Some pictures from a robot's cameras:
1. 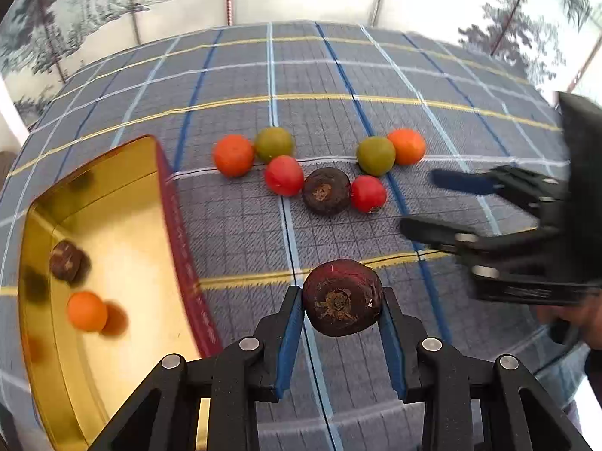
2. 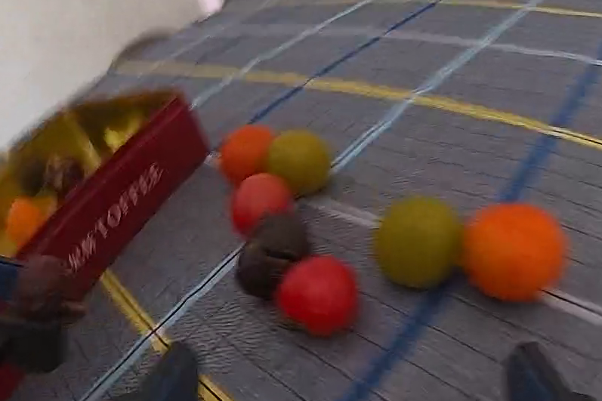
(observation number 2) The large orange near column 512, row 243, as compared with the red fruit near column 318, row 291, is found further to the right in the image.
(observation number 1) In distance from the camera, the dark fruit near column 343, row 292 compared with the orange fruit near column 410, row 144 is closer.
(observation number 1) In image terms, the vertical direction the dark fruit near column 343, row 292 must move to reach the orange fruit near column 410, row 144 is up.
